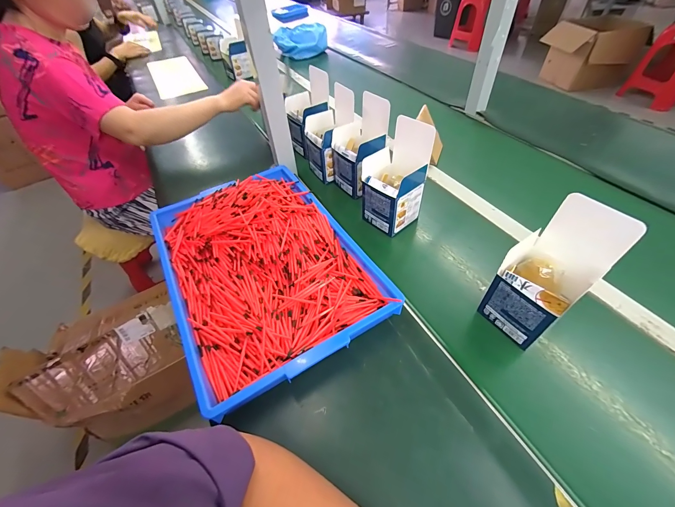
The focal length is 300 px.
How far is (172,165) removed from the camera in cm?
85.6

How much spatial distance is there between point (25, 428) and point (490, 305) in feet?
3.50

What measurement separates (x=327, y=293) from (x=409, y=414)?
0.19 meters

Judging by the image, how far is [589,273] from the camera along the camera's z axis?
1.192 feet

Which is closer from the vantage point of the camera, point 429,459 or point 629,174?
point 429,459

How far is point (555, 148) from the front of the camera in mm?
747

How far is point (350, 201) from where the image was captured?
66.5 centimetres

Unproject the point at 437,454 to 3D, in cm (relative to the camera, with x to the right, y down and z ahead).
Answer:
(11.3, 22.6, 33.5)

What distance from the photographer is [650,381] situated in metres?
0.38

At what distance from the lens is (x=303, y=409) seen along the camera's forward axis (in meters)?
0.38

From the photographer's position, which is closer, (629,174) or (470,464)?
(470,464)

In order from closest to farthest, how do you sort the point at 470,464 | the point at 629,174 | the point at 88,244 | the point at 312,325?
the point at 470,464, the point at 312,325, the point at 629,174, the point at 88,244

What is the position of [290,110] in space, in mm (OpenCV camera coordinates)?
(-122, -366, 761)

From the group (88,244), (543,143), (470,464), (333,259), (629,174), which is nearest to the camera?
(470,464)

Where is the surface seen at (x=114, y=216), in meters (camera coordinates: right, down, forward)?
(-0.740, -0.121, 0.984)

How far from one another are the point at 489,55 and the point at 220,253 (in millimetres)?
803

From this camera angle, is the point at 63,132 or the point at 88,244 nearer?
the point at 63,132

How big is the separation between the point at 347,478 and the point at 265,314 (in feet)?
0.74

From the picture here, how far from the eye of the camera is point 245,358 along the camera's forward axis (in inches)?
15.46

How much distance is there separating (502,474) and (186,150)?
986 mm

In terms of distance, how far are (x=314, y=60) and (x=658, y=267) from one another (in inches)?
57.35

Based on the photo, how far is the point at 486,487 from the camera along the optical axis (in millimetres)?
311

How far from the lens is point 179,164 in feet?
2.86
